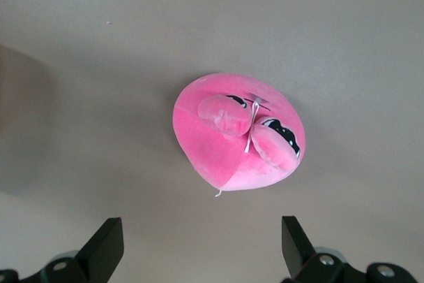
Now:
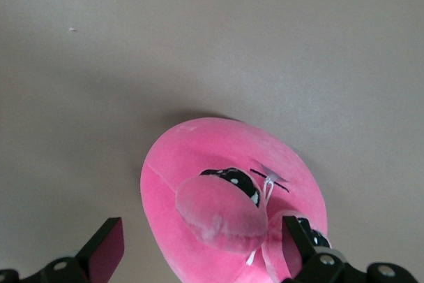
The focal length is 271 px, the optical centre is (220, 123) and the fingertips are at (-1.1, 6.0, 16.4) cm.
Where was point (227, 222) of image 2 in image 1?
[226, 112]
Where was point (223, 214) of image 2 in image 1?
[224, 109]
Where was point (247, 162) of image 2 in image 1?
[241, 94]
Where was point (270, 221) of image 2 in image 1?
[256, 122]
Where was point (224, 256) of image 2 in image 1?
[231, 148]
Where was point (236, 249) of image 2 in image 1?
[233, 127]
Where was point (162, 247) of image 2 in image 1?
[193, 156]
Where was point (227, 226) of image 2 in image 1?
[227, 114]
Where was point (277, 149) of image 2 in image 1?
[263, 88]
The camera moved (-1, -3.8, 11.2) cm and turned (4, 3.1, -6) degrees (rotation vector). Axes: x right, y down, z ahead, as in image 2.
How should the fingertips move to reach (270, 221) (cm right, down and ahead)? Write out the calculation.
Match in image 1: (256, 122)
Lens distortion: small
Without the rotation = (256, 122) rotated by (-4, -3.1, 6) degrees = (240, 144)
Shift in y = 144 - 221 = -77 px
Pixels from centre = 144 - 123 = 21 px
Depth = (focal length * move down - pixels from centre * move ahead) / shift = (271 * (-3.8) - 21 * 11.2) / (-77) = (-1029.8 - 235.2) / (-77) = -1265 / (-77) = 16.4 cm
Right of the camera = (x - centre x) * depth / focal length = (270 - 220) * 16.4 / 271 = 3.0 cm
Down from the camera = (y - centre y) * depth / focal length = (221 - 123) * 16.4 / 271 = 5.9 cm
Offset = (right, down, depth) - fingertips = (3.0, 5.9, 16.4) - (-1.1, 6.0, 16.4) = (4.1, -0.1, 0.0) cm
Between the fingers? maybe
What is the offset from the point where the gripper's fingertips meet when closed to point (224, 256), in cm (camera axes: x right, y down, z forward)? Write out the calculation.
Match in image 1: (231, 148)
Lens distortion: small
Without the rotation = (231, 148) rotated by (-4, -3.1, 6) degrees = (213, 167)
Shift in y = 167 - 256 = -89 px
Pixels from centre = 167 - 123 = 44 px
Depth = (focal length * move down - pixels from centre * move ahead) / shift = (271 * (-3.8) - 44 * 11.2) / (-89) = (-1029.8 - 492.8) / (-89) = -1522.6 / (-89) = 17.1 cm
Right of the camera = (x - centre x) * depth / focal length = (224 - 220) * 17.1 / 271 = 0.3 cm
Down from the camera = (y - centre y) * depth / focal length = (256 - 123) * 17.1 / 271 = 8.4 cm
Offset = (right, down, depth) - fingertips = (0.3, 8.4, 17.1) - (-1.1, 6.0, 16.4) = (1.4, 2.4, 0.7) cm
Between the fingers? no
